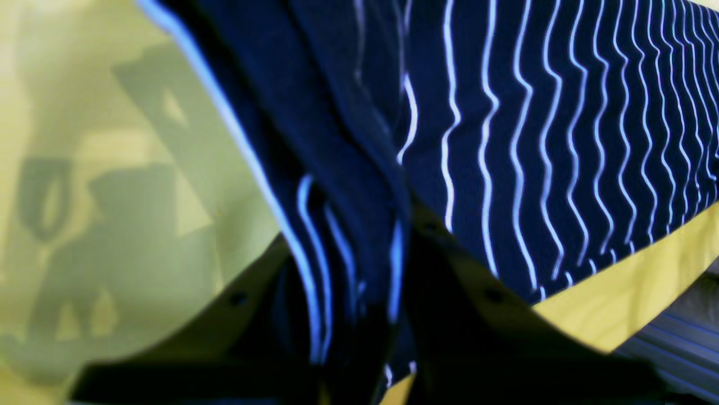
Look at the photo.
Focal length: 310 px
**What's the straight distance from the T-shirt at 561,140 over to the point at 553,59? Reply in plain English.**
Straight line: 0.051 metres.

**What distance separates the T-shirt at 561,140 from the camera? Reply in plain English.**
It's 0.201 metres away.

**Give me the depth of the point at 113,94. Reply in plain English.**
The depth is 0.105 metres.

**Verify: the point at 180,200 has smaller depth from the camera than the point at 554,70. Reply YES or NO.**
YES

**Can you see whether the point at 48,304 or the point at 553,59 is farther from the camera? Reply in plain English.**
I think the point at 553,59.

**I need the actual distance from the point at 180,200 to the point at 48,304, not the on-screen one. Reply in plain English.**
Estimated: 0.059 metres.

